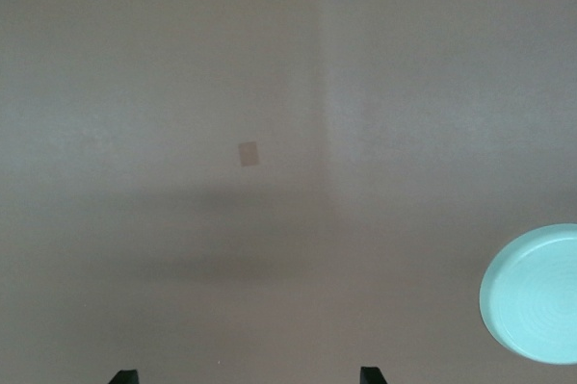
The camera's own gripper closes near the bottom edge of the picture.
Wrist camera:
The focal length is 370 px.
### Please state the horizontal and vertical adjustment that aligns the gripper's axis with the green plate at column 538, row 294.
The sideways and vertical offset from the gripper's axis to the green plate at column 538, row 294 is 32.6 centimetres to the right and 3.4 centimetres down.

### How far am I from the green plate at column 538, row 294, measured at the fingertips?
The green plate at column 538, row 294 sits 42.8 centimetres from the gripper's fingertips.

